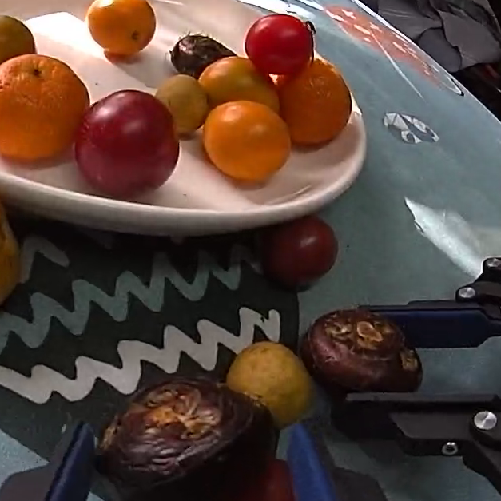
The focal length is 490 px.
- Before the grasp: does the red tomato-like fruit at x=126, y=138 fit within a 0.02 m grip aperture? (Y/N)
= N
- How far off is the dark wrinkled fruit at x=188, y=441 from whoever took this picture? (in meters) Just the number.
= 0.11
- Please tell me the depth of the red tomato-like fruit at x=126, y=138 as seen from the camera. (in meters) Just the number.
= 0.16
